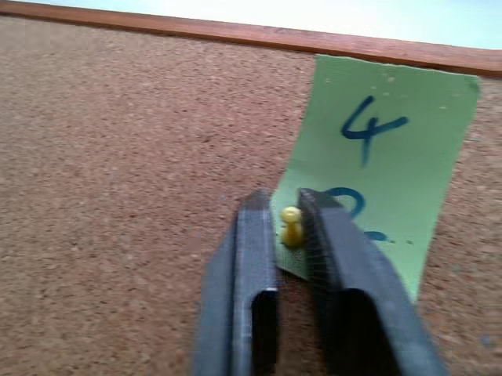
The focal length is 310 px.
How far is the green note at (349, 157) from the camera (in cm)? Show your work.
True span ~ 5.1 cm
Opposite edges: (297, 141), (445, 188)
Span in pixels = sqrt((445 - 297)**2 + (188 - 141)**2) = 155 px
Distance from the camera = focal length * true span / span in pixels = 310 * 5.1 / 155 = 10.2 cm
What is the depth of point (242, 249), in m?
0.07
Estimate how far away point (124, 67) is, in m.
0.17
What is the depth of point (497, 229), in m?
0.09
